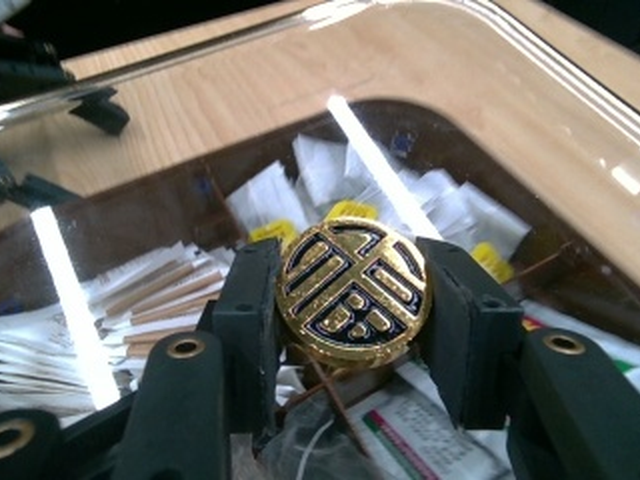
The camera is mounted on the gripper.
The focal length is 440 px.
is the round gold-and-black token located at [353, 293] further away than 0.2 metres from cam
no

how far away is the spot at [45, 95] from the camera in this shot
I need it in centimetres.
Its depth is about 27.6 centimetres.

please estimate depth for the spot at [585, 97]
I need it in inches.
13.8 inches.

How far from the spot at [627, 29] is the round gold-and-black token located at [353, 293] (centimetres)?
The distance is about 164.5 centimetres.

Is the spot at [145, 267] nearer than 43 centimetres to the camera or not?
yes

